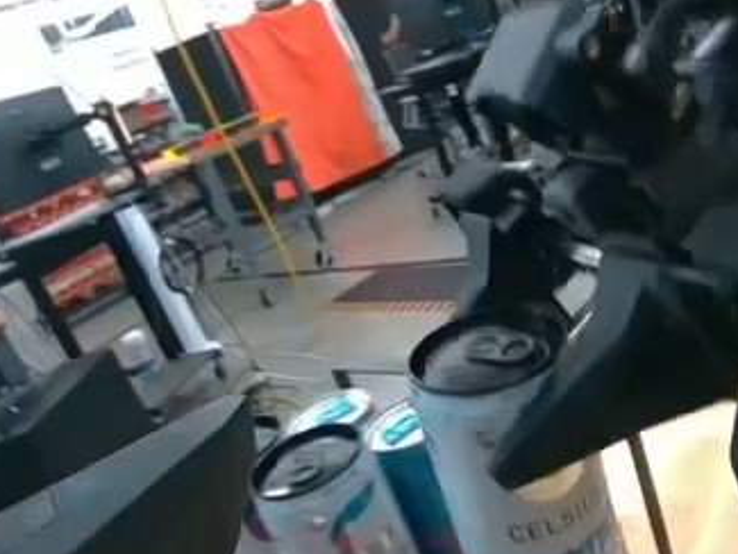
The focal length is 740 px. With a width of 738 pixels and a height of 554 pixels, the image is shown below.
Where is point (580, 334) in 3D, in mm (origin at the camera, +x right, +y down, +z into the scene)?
(64, 18, 218)

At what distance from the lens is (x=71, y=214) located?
3.36 metres

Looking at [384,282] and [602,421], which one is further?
[384,282]

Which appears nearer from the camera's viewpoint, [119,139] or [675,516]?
[675,516]

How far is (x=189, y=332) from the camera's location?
3730 mm

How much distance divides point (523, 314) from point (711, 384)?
7.7 centimetres

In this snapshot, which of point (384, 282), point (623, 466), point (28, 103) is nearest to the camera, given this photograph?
point (623, 466)

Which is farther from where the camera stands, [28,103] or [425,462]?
[28,103]

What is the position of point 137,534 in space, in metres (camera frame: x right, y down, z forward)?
(-0.023, 0.025, 0.074)

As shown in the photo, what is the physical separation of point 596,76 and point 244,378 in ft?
11.22

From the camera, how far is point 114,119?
11.429 ft

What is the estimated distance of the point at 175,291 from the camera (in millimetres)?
3679

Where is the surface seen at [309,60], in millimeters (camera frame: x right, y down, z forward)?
(-406, -1532, 5311)

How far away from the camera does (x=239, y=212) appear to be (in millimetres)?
5187

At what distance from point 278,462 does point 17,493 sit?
2.22 m

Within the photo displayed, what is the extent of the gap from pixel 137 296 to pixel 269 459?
350.0 centimetres

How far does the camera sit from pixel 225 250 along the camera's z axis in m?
5.23

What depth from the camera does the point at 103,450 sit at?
249.9 centimetres

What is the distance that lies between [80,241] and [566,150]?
3.48 metres

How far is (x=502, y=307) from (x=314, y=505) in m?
0.12

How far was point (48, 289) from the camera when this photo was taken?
3.39m

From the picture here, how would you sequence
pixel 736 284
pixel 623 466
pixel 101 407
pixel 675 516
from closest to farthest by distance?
pixel 736 284
pixel 675 516
pixel 623 466
pixel 101 407

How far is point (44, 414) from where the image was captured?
7.553 ft
